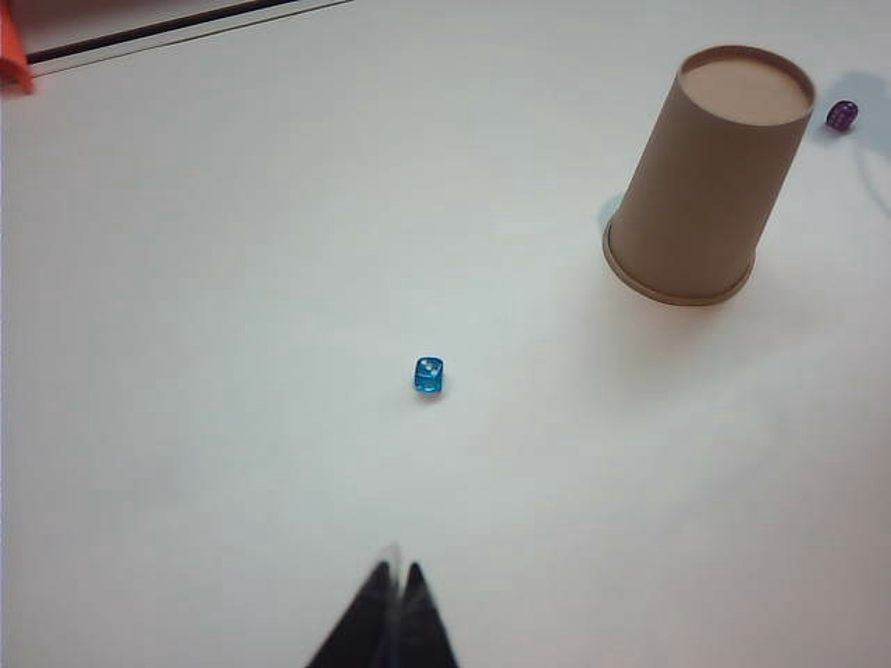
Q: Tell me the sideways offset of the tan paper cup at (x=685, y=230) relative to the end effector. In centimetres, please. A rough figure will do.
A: Right: 11 cm.
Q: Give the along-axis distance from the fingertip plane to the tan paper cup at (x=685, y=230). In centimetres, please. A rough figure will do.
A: Roughly 20 cm.
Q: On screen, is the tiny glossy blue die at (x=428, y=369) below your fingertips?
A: No.
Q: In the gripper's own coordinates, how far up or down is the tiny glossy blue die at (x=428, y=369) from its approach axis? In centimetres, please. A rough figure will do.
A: Down: 6 cm.
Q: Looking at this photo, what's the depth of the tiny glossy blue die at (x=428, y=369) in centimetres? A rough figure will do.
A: Roughly 26 cm.
